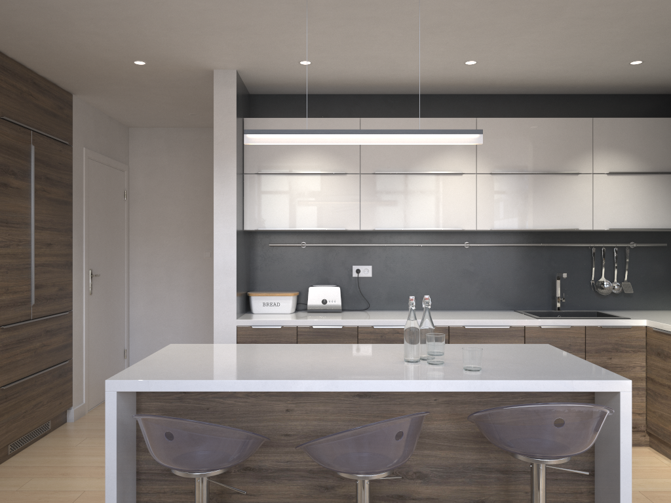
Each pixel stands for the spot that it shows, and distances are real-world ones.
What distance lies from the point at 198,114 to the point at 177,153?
69 cm

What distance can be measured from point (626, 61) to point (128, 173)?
14.2 feet

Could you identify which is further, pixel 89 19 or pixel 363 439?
pixel 89 19

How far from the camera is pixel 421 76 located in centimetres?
399

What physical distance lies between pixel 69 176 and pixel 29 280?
945mm

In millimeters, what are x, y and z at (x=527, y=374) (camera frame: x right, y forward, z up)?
(701, 2117, -450)

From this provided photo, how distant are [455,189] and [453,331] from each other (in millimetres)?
1005

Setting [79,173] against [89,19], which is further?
[79,173]

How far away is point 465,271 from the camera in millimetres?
4427

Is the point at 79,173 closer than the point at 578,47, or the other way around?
the point at 578,47

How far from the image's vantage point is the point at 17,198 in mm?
3658

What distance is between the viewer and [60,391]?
423 centimetres

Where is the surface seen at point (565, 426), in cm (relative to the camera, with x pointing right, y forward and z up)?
(71, 180, -54)

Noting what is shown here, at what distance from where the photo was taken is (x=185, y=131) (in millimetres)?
5630

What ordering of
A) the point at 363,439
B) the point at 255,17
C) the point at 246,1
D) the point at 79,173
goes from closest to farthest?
the point at 363,439
the point at 246,1
the point at 255,17
the point at 79,173

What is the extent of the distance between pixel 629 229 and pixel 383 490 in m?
2.86

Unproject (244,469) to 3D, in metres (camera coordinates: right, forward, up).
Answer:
(-0.35, 2.23, -0.84)

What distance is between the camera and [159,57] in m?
3.59

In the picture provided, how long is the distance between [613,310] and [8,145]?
4.35 metres

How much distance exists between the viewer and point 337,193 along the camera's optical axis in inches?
162

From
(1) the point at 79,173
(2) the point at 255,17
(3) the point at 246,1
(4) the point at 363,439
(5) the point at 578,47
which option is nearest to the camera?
(4) the point at 363,439

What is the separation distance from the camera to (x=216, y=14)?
116 inches

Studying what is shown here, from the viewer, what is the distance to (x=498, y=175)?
4.11 metres
